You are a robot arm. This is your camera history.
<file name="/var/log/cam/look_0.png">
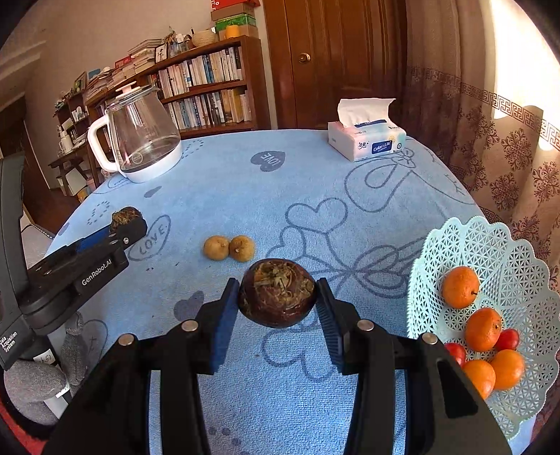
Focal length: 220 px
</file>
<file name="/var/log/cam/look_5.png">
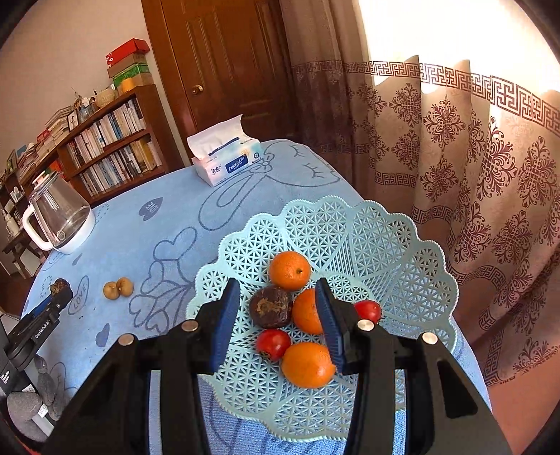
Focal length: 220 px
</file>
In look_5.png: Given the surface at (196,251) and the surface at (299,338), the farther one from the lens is the surface at (196,251).
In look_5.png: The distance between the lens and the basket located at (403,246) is 7.3 inches.
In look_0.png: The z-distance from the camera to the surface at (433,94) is 24.7 inches.
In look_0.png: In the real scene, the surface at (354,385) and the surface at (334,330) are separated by 3.9 inches, point to point.
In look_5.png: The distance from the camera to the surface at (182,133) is 48.9 inches.
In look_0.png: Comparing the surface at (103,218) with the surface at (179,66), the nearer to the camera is the surface at (103,218).
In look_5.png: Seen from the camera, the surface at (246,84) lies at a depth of 43.8 inches.
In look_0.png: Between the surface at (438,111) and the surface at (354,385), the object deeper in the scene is the surface at (438,111).
